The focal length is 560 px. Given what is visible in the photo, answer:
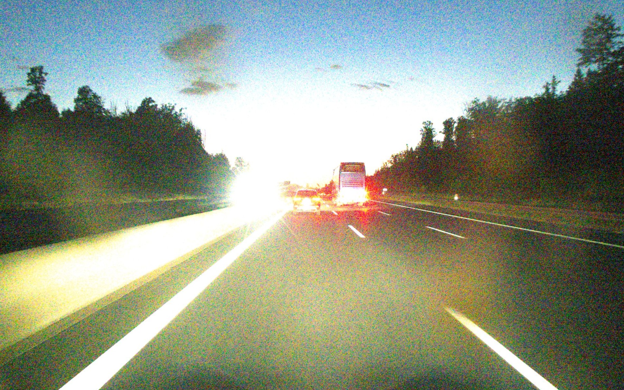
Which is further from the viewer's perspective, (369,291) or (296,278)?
(296,278)

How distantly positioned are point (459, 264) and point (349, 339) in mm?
6508

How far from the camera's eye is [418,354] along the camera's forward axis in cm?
525

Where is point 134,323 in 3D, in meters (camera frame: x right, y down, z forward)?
(-2.01, 1.39, 6.37)

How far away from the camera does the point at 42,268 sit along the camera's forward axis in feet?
21.2

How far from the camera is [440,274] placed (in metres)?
10.3

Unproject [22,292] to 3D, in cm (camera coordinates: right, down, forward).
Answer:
(-308, 99, 599)

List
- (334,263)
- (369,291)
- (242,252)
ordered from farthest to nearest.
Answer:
(242,252), (334,263), (369,291)

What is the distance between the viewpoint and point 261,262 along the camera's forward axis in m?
11.9

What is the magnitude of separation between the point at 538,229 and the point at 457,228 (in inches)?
125

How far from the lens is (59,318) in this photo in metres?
6.43

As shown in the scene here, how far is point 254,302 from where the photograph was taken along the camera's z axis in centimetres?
759

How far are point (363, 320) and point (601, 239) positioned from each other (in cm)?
1429

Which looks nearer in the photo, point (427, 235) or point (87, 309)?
point (87, 309)

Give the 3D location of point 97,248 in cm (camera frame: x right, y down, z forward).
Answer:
(-314, 75, 820)

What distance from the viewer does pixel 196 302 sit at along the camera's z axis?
7729 millimetres

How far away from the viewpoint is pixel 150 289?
334 inches

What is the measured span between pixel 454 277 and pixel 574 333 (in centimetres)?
402

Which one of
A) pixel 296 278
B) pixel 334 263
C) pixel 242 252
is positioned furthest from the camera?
pixel 242 252

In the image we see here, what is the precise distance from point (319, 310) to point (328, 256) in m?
5.82

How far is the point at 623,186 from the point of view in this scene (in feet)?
115

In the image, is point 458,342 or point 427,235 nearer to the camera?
point 458,342

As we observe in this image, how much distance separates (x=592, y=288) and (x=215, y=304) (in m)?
5.96
